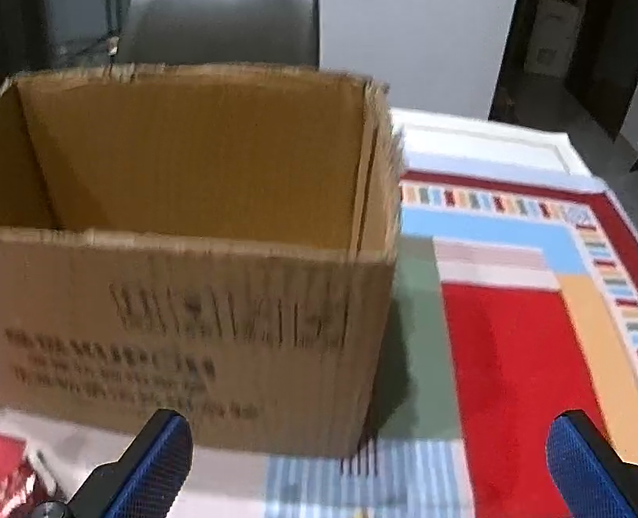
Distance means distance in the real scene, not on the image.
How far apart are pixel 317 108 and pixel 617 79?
2.859m

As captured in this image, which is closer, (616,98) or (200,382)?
(200,382)

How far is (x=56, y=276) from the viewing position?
15.3cm

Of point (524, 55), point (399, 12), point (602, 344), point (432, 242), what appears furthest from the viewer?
point (524, 55)

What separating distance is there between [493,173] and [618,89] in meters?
2.533

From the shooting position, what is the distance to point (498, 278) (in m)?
0.357

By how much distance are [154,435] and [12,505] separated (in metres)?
0.175

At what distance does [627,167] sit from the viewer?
2105mm

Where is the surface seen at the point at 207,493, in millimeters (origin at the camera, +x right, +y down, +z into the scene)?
(-59, 119, 224)

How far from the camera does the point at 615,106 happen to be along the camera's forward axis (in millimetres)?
2335

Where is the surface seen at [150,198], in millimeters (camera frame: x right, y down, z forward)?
(-112, -40, 306)

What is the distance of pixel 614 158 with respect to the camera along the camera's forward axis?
215.9 cm

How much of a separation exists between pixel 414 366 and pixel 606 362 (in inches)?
5.62

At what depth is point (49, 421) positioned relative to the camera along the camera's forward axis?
9.60 inches

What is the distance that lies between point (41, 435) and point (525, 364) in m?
0.307

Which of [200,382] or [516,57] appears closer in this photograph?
[200,382]

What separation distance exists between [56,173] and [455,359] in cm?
29.5

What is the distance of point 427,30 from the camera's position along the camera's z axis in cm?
116.8

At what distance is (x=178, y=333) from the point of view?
0.168 m

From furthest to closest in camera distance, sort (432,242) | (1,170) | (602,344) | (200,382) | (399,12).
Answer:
1. (399,12)
2. (432,242)
3. (602,344)
4. (1,170)
5. (200,382)

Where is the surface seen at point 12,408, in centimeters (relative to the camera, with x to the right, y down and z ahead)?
(-18.7, 8.7, 24.0)

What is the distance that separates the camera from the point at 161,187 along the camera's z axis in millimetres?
300

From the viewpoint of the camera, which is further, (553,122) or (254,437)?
(553,122)
